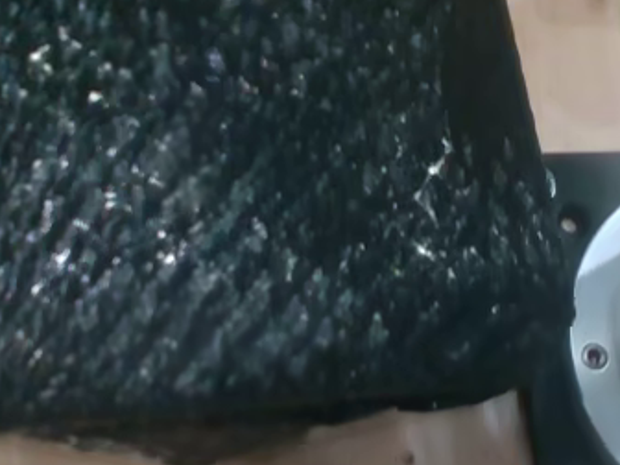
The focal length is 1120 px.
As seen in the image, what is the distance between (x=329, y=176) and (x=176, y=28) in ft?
0.162

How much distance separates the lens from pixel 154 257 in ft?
0.803

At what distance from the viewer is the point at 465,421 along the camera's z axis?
0.345 meters

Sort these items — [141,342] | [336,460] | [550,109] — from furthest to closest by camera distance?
[550,109] > [336,460] > [141,342]

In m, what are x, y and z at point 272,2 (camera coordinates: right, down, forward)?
(-0.009, -0.055, 0.276)

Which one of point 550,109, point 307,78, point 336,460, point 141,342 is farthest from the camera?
point 550,109

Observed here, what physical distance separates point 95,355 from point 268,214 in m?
0.048

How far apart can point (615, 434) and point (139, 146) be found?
0.172 metres

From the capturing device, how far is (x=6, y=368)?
23.3 centimetres

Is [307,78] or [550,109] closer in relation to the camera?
[307,78]

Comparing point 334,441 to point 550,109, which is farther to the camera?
point 550,109

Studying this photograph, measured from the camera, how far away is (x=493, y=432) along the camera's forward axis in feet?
1.132

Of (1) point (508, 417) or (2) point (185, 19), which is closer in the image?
(2) point (185, 19)

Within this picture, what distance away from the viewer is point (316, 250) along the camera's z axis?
252 mm

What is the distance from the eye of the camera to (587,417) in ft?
1.106

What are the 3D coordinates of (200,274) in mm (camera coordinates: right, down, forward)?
(-24, 9, 245)

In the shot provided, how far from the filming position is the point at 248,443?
0.968 feet

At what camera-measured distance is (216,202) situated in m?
0.251

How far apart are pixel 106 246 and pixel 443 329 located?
0.076 m

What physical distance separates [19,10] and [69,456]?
129 millimetres

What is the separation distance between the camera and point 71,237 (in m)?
0.243

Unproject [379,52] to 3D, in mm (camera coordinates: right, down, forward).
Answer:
(17, -44, 276)

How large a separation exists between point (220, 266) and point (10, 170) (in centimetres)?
4.8
